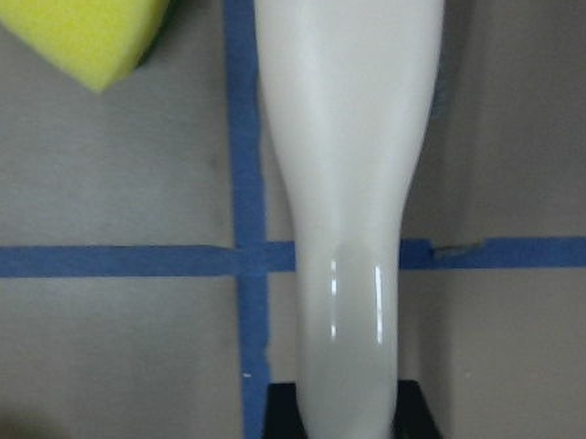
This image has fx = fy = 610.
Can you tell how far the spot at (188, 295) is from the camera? Around 18.8 cm.
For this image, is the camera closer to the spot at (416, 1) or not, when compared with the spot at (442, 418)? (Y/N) Y.
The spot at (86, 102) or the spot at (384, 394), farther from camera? The spot at (86, 102).
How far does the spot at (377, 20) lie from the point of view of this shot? Around 10.7 cm.
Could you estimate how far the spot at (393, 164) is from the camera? Around 12.1 cm.
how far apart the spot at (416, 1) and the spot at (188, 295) Around 11.5 cm.
